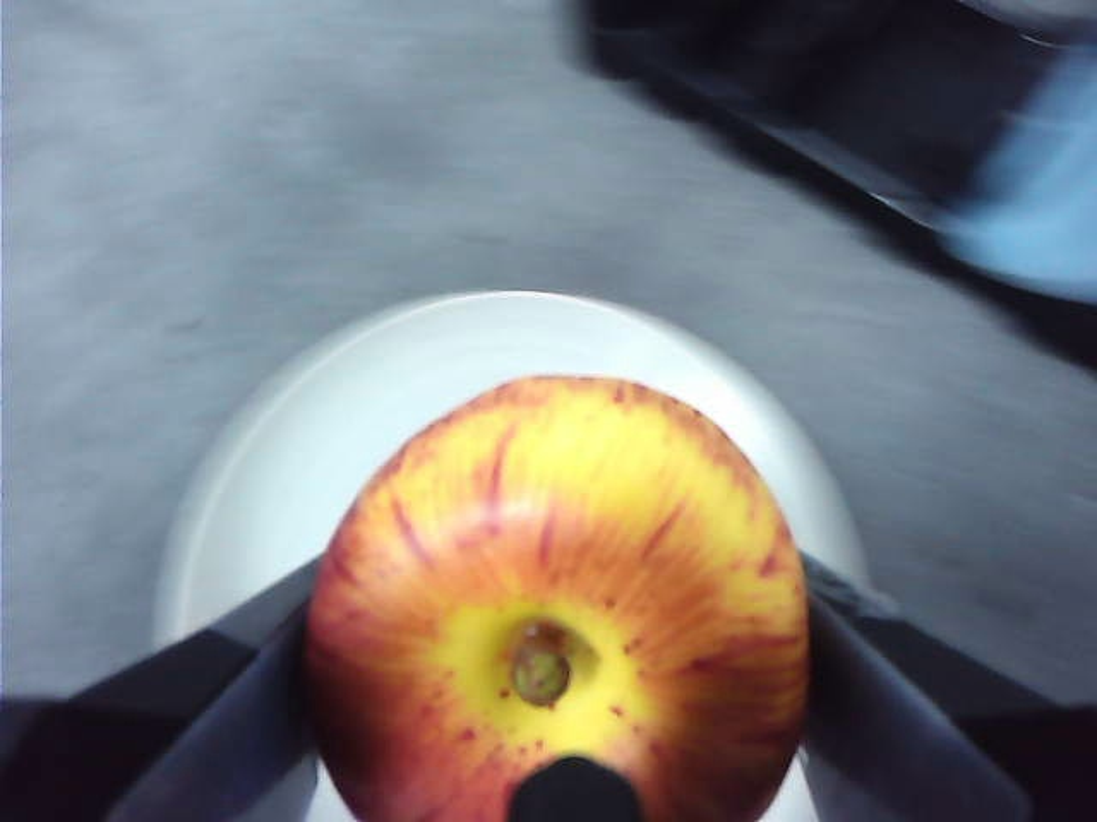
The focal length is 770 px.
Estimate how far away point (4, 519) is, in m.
0.280
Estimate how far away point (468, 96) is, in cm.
34.0
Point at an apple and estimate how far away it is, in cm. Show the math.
Pixel: (566, 577)
Edges: (312, 599), (804, 599)
Size in pixels = 804 − 312 = 492 px
Actual size ≈ 6.8 cm
Distance = focal length × actual size / size in pixels = 770 × 6.8 / 492 = 10.6 cm
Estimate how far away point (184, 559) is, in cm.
27.0
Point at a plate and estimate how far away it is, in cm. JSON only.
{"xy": [287, 466], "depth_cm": 27.9}
